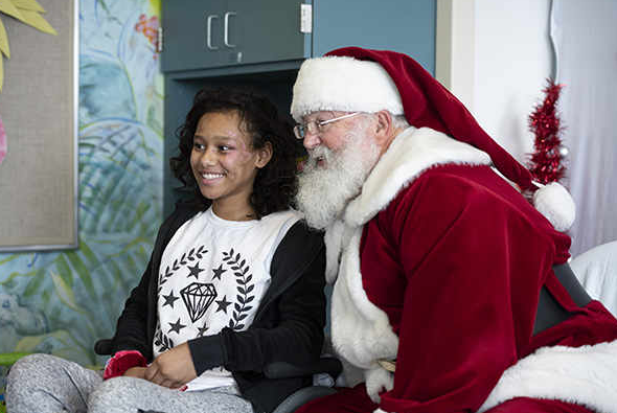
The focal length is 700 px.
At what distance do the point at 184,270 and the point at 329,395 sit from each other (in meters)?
0.54

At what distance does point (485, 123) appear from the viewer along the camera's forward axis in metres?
3.28

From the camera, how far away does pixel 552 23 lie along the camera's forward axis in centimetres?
332

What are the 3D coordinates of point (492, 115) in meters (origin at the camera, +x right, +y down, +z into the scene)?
(0.86, -0.43, 3.30)

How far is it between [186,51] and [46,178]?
0.85 m

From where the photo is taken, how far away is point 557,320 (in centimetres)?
151

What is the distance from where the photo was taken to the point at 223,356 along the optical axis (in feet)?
5.52

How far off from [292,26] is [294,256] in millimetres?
1205

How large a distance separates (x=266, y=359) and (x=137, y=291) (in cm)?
63

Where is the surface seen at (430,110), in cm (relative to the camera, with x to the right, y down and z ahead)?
(29, -23, 167)

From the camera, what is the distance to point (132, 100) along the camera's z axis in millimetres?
3273

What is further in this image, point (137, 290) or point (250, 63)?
point (250, 63)

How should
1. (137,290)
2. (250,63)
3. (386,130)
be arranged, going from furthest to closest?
(250,63)
(137,290)
(386,130)

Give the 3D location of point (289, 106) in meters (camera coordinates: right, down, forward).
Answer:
(-0.09, -0.46, 3.24)

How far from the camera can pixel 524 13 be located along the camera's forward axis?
11.1 ft

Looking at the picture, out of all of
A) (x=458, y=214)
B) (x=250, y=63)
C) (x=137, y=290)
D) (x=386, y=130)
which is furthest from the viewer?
(x=250, y=63)

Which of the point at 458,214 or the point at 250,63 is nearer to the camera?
the point at 458,214

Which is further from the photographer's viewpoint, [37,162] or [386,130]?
[37,162]

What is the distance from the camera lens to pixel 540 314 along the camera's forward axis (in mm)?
1494

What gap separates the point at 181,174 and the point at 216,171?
273 millimetres

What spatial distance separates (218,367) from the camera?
179cm

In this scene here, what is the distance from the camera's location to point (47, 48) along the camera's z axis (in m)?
2.99

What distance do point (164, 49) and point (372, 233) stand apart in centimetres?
213
